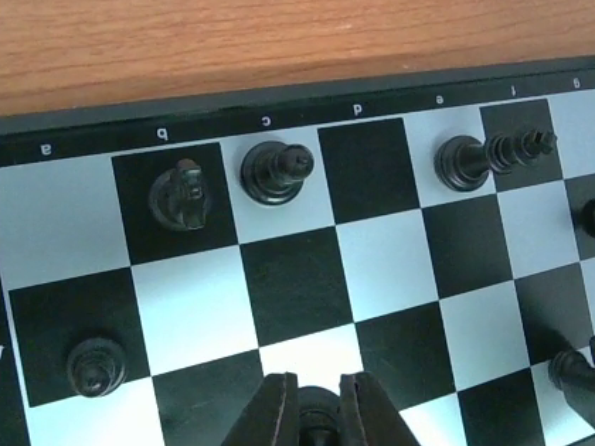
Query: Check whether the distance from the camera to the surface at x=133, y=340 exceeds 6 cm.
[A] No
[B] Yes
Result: [B] Yes
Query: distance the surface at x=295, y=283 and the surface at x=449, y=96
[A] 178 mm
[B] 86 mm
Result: [B] 86 mm
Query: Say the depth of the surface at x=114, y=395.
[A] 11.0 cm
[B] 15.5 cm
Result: [B] 15.5 cm
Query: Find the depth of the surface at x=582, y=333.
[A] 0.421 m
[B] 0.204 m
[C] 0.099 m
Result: [B] 0.204 m
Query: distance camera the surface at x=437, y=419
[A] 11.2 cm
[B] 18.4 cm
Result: [B] 18.4 cm
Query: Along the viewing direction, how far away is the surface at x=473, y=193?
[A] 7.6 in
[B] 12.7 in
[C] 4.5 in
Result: [A] 7.6 in
